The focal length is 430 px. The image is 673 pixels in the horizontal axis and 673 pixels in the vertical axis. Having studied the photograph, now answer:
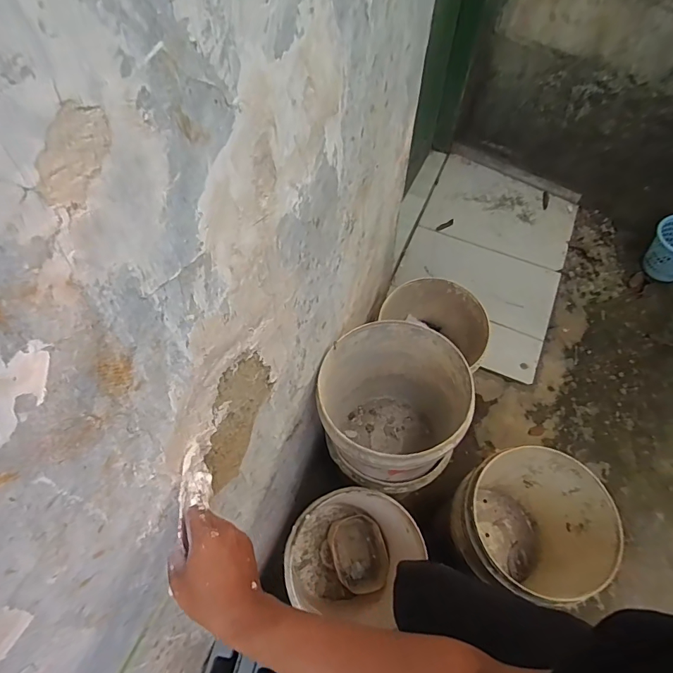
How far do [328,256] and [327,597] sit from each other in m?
1.011

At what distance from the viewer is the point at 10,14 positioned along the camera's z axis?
0.176 m

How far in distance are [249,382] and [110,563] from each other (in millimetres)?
255

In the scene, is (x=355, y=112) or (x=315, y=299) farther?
(x=315, y=299)

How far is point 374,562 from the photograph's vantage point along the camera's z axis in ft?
4.062

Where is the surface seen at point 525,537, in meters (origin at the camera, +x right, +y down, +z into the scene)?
(0.547, 0.585, 1.203)

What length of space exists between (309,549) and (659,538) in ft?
3.744

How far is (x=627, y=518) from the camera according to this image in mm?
1396

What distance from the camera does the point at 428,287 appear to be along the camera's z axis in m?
1.309

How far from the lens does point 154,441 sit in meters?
0.377

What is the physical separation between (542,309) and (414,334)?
103.7 centimetres

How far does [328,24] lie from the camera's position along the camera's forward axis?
0.431 m

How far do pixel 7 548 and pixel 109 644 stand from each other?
263 millimetres

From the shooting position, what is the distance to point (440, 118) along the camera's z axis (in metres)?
2.046

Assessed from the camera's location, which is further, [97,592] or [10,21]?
[97,592]

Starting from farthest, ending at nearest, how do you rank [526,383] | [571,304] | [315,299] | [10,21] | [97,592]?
1. [571,304]
2. [526,383]
3. [315,299]
4. [97,592]
5. [10,21]

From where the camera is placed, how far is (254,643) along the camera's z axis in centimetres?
35.9

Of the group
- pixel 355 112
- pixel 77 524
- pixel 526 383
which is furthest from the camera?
pixel 526 383

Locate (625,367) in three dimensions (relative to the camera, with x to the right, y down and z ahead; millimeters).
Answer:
(1117, 126, 1660)

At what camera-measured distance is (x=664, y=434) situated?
60.25 inches

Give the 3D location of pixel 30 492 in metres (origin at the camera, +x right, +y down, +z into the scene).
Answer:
(-0.189, 0.097, 0.257)

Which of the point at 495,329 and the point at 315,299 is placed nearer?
the point at 315,299

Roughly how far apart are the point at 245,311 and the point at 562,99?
75.06 inches
